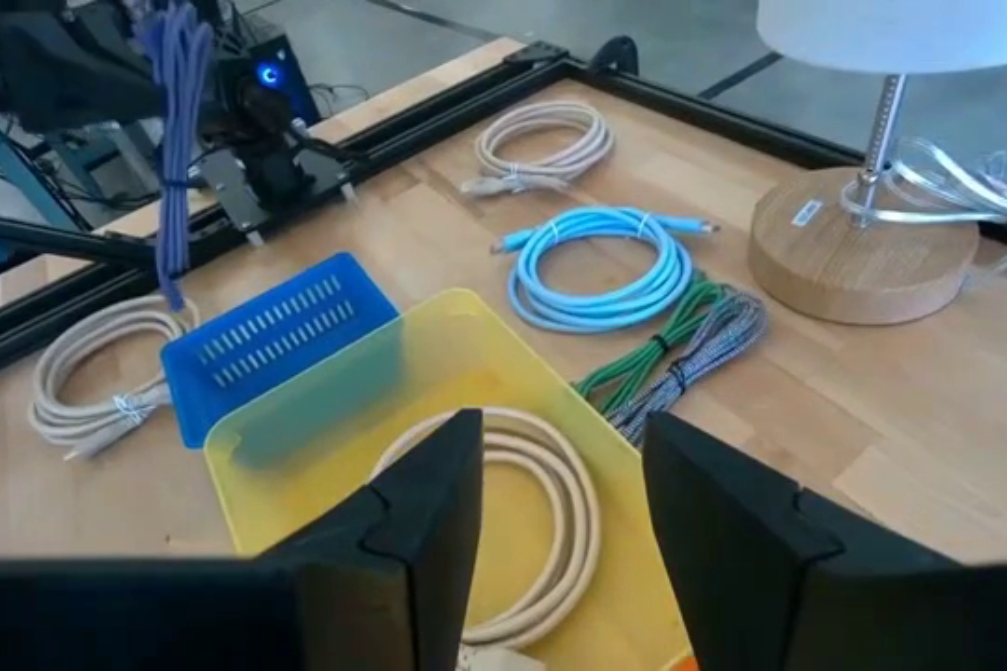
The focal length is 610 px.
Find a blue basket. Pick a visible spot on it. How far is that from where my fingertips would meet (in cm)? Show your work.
Where the fingertips would meet: at (574, 439), depth: about 10.9 cm
Blue basket: at (288, 327), depth: about 47.9 cm
Ahead = object depth - fingertip depth = 47.9 - 10.9 = 37.0 cm
Right of the fingertips: about -18.9 cm
Down from the fingertips: about -2.5 cm
Total distance = sqrt(ahead^2 + right^2 + down^2) = sqrt(37.0^2 + (-18.9)^2 + (-2.5)^2) = 41.6 cm
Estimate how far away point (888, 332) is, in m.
0.40
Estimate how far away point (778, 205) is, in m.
0.46
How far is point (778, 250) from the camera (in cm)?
42.5
